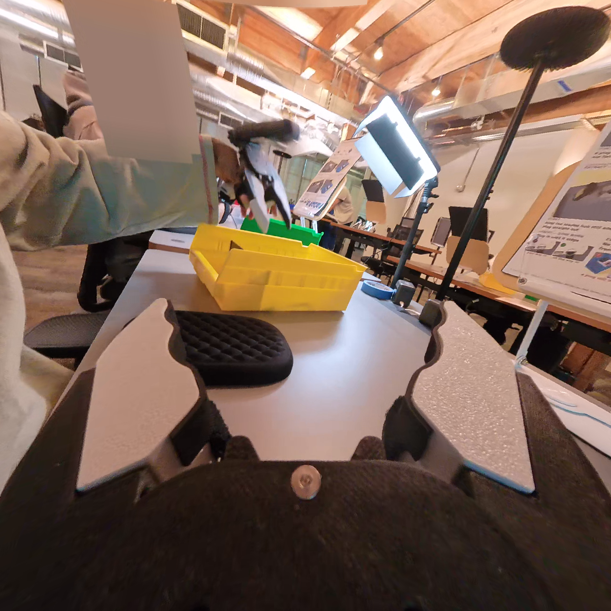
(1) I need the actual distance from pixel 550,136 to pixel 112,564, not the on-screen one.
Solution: Approximately 581.3 centimetres.
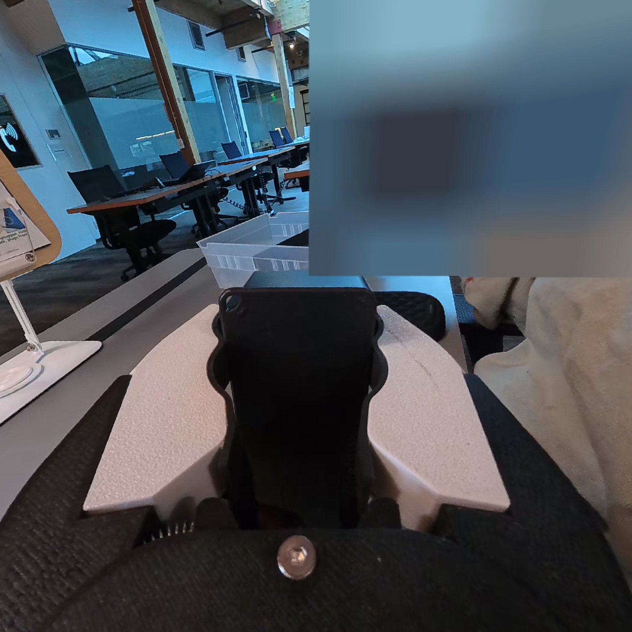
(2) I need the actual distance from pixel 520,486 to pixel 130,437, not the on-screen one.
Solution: Approximately 8.1 centimetres.
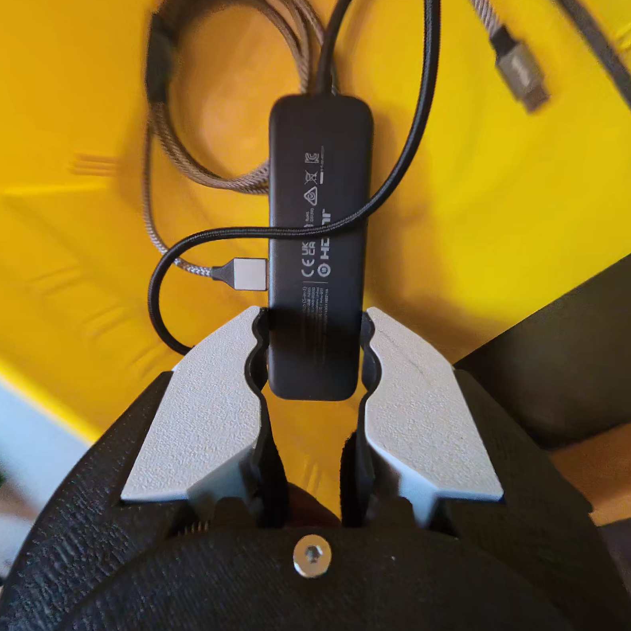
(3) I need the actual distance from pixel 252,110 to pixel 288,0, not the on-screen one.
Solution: Approximately 3.8 centimetres.
